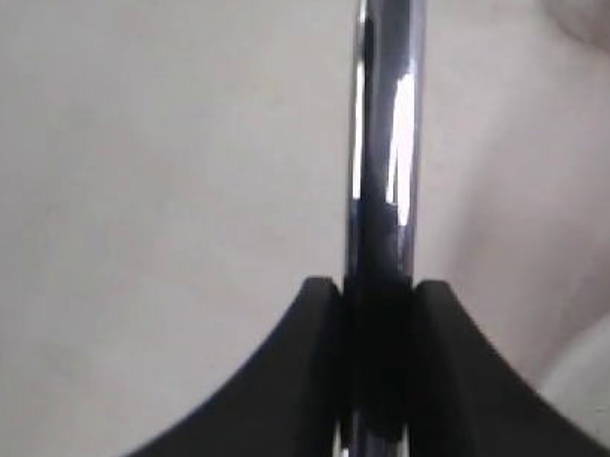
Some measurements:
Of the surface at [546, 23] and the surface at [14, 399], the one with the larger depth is the surface at [14, 399].
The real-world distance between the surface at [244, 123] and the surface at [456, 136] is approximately 0.07 m.
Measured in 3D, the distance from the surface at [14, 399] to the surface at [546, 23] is 0.23 m.
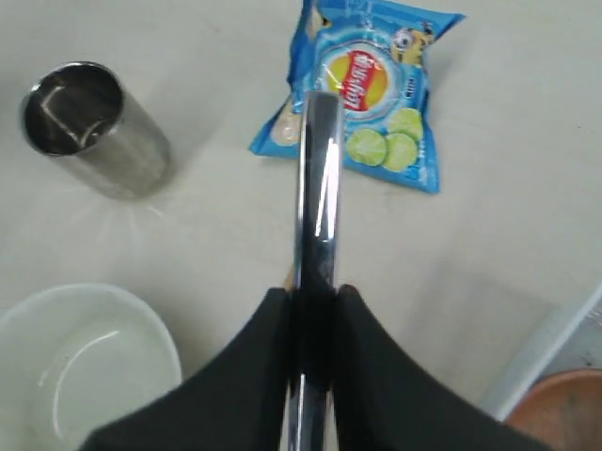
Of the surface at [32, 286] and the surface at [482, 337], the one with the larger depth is the surface at [32, 286].
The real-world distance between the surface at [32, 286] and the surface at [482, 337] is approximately 0.31 m.
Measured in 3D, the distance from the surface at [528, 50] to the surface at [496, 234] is 0.15 m.
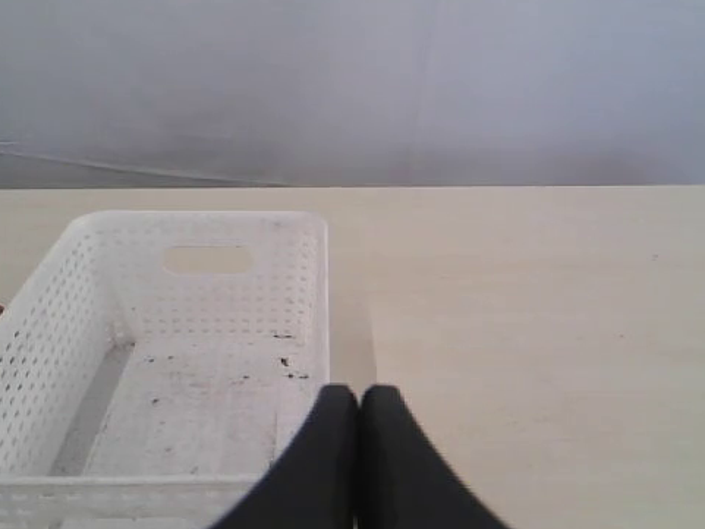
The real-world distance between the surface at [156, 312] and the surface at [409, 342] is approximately 0.17 m.
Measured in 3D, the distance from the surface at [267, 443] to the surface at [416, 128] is 0.64 m.
